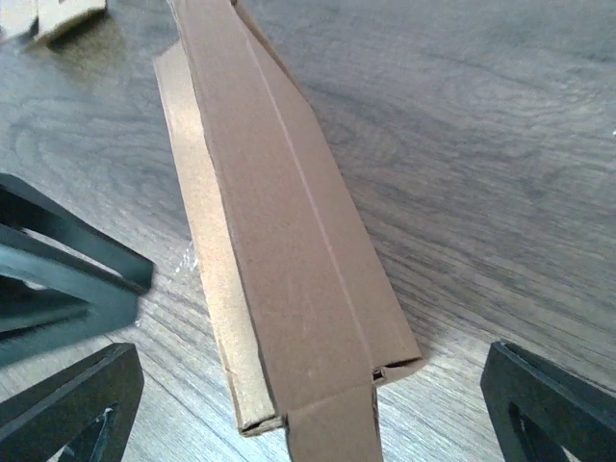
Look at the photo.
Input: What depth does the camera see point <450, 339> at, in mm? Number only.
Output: 188
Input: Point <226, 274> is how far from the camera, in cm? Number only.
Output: 14
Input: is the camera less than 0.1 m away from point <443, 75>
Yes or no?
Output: No
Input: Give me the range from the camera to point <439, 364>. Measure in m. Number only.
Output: 0.19
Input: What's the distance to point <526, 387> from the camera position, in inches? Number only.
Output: 3
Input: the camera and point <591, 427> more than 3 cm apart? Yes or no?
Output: Yes
